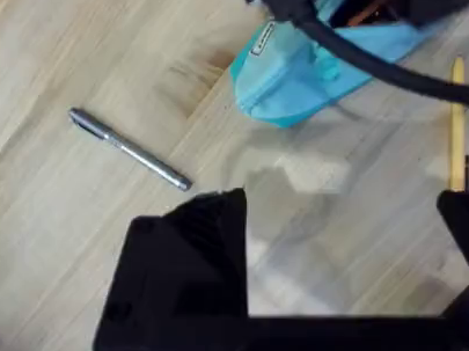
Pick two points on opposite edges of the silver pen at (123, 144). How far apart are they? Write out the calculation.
True size: about 14.3 cm
Edges: (69, 111), (190, 186)
Apparent size = sqrt((190 - 69)^2 + (186 - 111)^2) = 142 px
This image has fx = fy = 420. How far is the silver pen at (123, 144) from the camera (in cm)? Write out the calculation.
Depth = focal length * true size / apparent size = 420 * 14.3 / 142 = 42.3 cm
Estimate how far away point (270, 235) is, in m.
0.394
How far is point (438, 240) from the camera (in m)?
0.368
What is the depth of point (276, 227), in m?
0.392
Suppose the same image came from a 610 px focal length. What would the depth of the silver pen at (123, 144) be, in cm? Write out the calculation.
Depth = focal length * true size / apparent size = 610 * 14.3 / 142 = 61.4 cm
